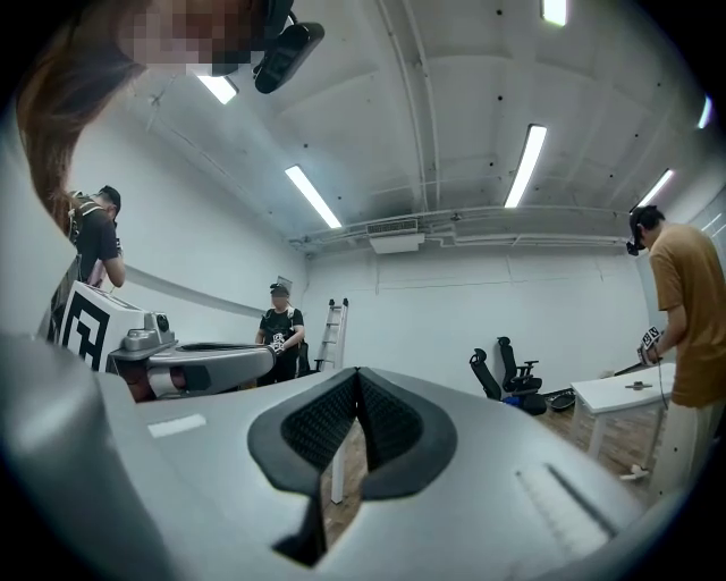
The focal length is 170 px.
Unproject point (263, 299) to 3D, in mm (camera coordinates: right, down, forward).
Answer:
(-1631, 239, 2671)

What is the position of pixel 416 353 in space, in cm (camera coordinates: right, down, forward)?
(90.8, 110.1, 256.5)

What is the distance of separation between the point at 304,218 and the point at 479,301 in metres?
3.409

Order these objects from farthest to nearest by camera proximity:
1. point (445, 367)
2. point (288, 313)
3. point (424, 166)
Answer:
1. point (445, 367)
2. point (424, 166)
3. point (288, 313)

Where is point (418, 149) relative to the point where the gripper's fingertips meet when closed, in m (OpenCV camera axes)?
(0.709, -1.702, 1.598)

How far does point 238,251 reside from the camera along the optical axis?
224.6 cm

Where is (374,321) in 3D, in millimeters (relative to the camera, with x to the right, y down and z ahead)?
(259, 650, 2973)

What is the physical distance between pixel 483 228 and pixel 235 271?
4.057 m

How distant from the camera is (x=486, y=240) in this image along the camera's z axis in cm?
229.9

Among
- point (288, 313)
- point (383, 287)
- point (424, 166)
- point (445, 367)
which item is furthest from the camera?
point (383, 287)

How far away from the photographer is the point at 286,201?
2.604 m

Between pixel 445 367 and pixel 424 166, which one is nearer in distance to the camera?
pixel 424 166

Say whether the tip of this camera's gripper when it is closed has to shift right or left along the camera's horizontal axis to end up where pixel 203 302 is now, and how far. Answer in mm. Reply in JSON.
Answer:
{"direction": "left", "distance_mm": 2007}

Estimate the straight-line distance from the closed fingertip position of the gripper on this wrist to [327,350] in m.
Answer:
3.140

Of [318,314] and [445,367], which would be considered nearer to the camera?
[445,367]

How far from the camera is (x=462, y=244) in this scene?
2465mm

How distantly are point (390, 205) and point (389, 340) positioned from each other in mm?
2285

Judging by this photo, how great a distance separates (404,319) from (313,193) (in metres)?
2.320

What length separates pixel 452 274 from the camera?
2.774 metres

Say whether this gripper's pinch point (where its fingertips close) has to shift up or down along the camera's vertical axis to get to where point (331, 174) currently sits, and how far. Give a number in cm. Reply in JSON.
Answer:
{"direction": "up", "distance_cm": 160.6}

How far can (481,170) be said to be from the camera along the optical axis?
6.286 ft

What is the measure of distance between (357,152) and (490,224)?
8.101ft

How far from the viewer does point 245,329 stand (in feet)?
7.565

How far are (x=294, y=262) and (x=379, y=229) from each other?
1907 millimetres

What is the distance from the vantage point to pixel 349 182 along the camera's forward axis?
7.507 feet

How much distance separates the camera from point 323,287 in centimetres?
356.2

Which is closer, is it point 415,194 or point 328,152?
point 328,152
